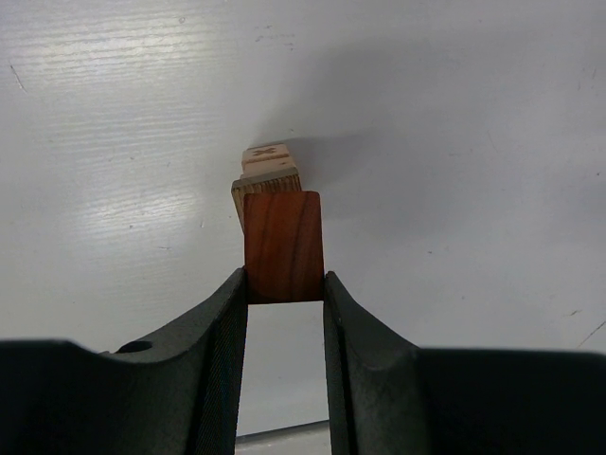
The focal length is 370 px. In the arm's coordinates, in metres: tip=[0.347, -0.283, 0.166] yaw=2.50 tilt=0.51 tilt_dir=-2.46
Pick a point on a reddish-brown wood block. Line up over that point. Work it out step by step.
Reddish-brown wood block: at (284, 246)
Going straight down, the gripper lands at: (286, 273)
Offset right in the picture ≈ 0.000 m
Offset up in the picture ≈ 0.010 m
Picture right, in the arm's axes = (cos(yaw), sin(yaw)) = (cos(2.50), sin(2.50)) = (-0.801, 0.598)
Picture up, in the arm's axes = (-sin(yaw), cos(yaw)) = (-0.598, -0.801)
Move = offset right × picture right + offset up × picture up = 0.000 × (-0.801, 0.598) + 0.010 × (-0.598, -0.801) = (-0.006, -0.008) m
Goal = tip + move = (0.347, -0.283) + (-0.006, -0.008) = (0.341, -0.291) m
Distance to move = √((-0.006)² + (-0.008)²) = 0.010 m
Lined up before the move (within 0.02 m)? 0.010 < 0.02, so yes
